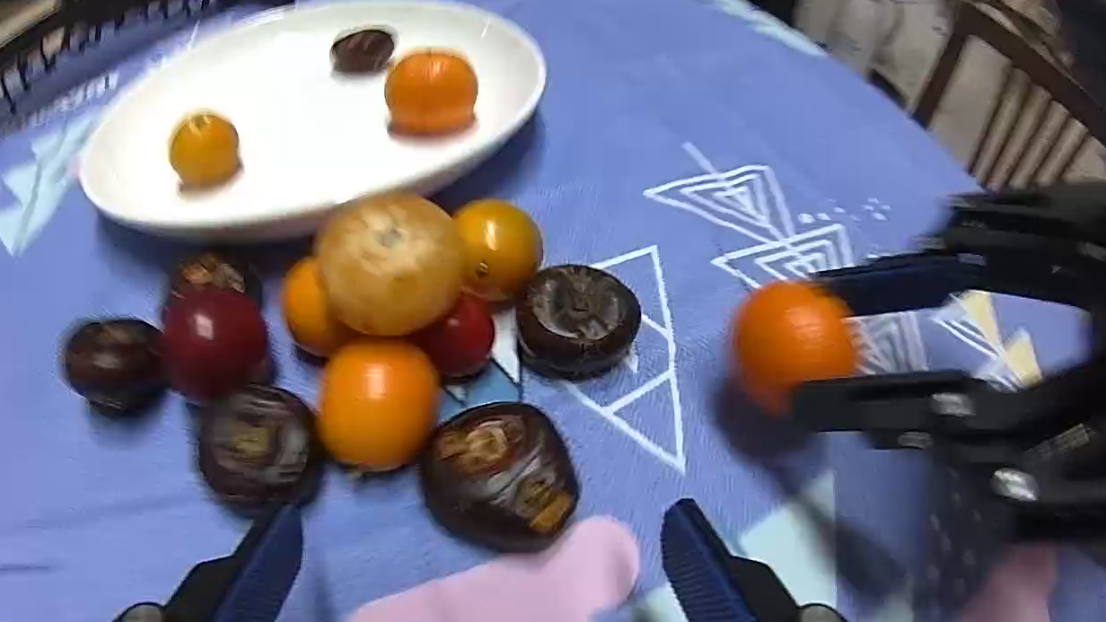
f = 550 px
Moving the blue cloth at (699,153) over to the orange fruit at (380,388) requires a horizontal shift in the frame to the left.
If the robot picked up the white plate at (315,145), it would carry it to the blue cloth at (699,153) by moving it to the right in the frame.
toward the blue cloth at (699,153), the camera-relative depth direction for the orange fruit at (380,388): farther
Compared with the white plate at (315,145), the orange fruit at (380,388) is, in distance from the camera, closer.
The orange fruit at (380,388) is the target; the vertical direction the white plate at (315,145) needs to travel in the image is down.
